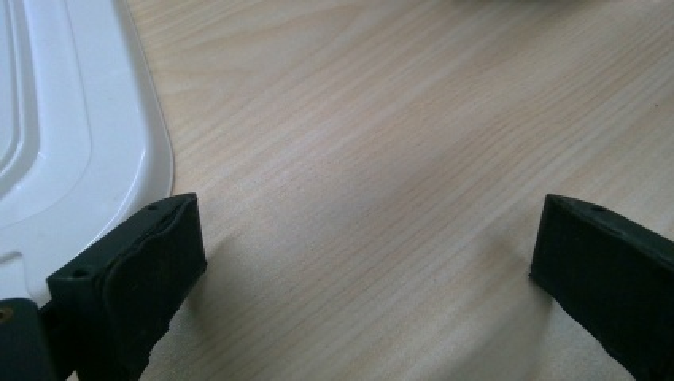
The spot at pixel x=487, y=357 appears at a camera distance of 9.1 cm.
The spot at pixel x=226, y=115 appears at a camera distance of 12.5 cm.
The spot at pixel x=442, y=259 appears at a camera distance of 10.2 cm.
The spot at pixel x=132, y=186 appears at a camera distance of 10.4 cm.
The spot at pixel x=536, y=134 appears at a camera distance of 12.0 cm.
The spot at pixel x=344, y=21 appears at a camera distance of 14.4 cm.
